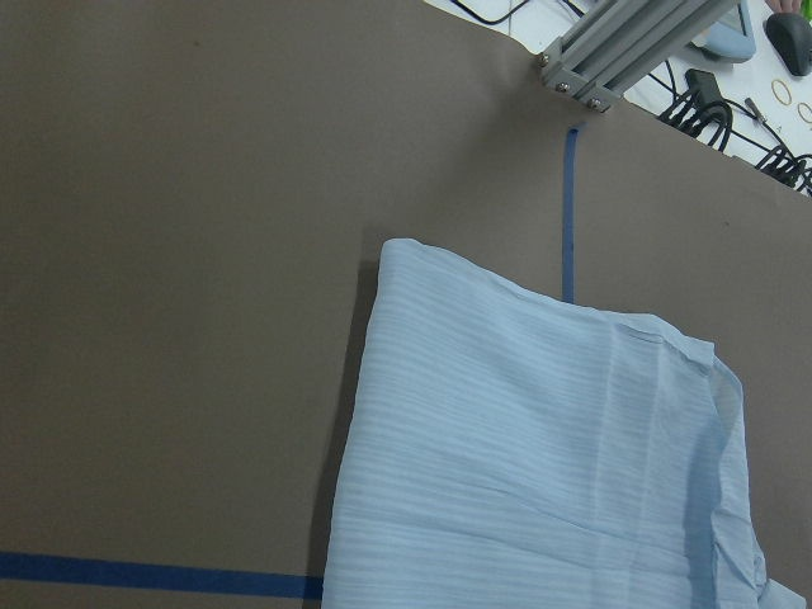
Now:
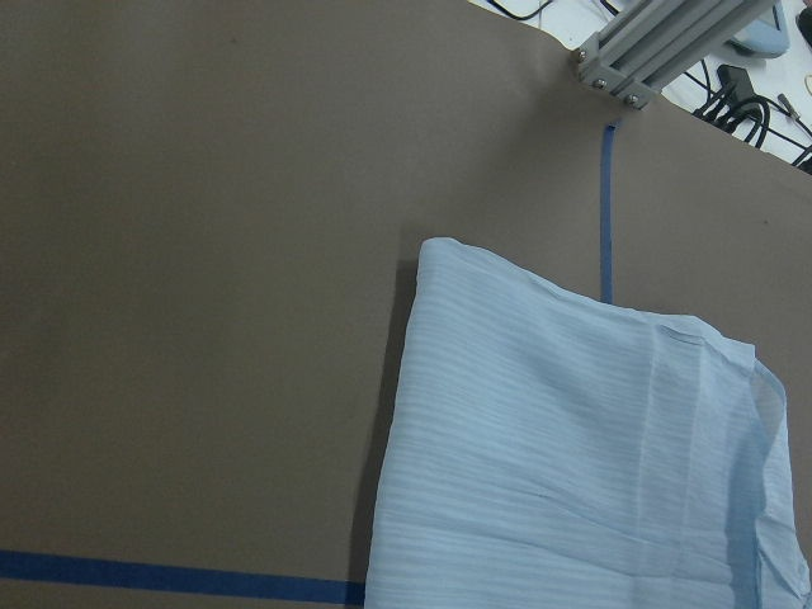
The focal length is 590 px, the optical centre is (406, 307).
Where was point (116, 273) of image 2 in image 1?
[74, 273]
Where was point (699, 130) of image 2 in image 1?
[661, 133]
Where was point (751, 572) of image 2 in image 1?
[708, 564]
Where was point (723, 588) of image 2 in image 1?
[681, 579]
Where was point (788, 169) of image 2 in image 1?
[750, 171]
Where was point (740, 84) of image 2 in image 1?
[704, 87]
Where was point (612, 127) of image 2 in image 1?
[575, 130]
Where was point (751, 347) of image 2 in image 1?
[711, 344]
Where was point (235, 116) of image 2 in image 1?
[196, 118]
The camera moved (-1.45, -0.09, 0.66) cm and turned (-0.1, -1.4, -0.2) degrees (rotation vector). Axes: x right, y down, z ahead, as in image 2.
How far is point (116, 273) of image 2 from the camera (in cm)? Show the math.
In image 1: (74, 273)
Lens distortion: small
With the camera's turn undone = (74, 273) rotated by (0.1, 1.4, 0.2) degrees = (93, 271)
Shift in x = 93 - 116 = -23 px
Pixels from centre = 93 - 406 = -313 px
Depth = (focal length × move right - pixels from centre × move ahead) / shift = (590 × (-1.45) - (-313) × 0.66) / (-23) = (-855.5 - (-206.58)) / (-23) = -648.92 / (-23) = 28.2 cm
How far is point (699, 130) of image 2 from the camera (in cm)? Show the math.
In image 1: (661, 133)
Lens distortion: small
With the camera's turn undone = (661, 133) rotated by (0.1, 1.4, 0.2) degrees = (679, 131)
Shift in x = 679 - 699 = -20 px
Pixels from centre = 679 - 406 = 273 px
Depth = (focal length × move right - pixels from centre × move ahead) / shift = (590 × (-1.45) - 273 × 0.66) / (-20) = (-855.5 - 180.18) / (-20) = -1035.68 / (-20) = 51.8 cm
